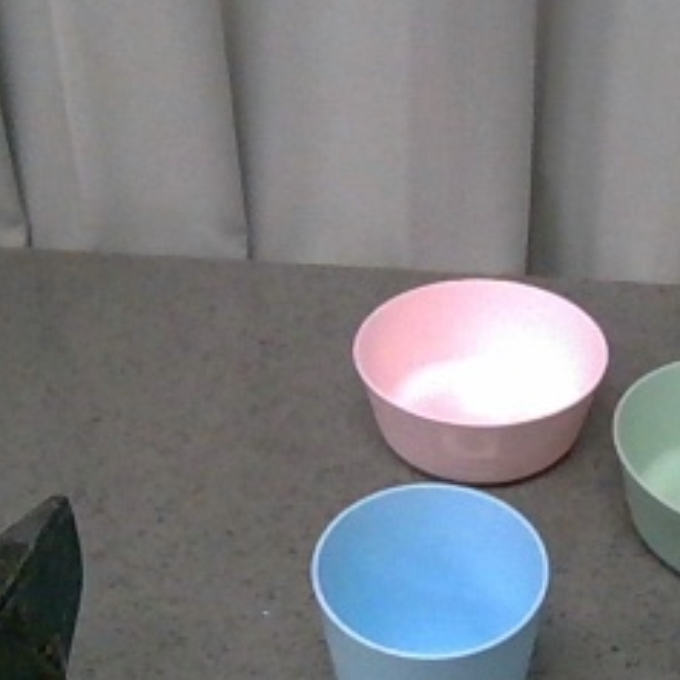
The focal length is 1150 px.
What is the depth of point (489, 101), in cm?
63.6
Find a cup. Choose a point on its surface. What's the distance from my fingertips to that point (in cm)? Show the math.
Where the fingertips would meet: at (521, 528), depth ≈ 10.0 cm
Cup: at (426, 575), depth ≈ 41.3 cm
Ahead = object depth − fingertip depth = 41.3 − 10.0 = 31.3 cm
Right of the fingertips ≈ -1.0 cm
Down from the fingertips ≈ 8.7 cm
Total distance = √(ahead² + right² + down²) = √(31.3² + (-1.0)² + 8.7²) = 32.5 cm
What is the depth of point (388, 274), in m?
0.683
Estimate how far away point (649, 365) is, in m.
0.604
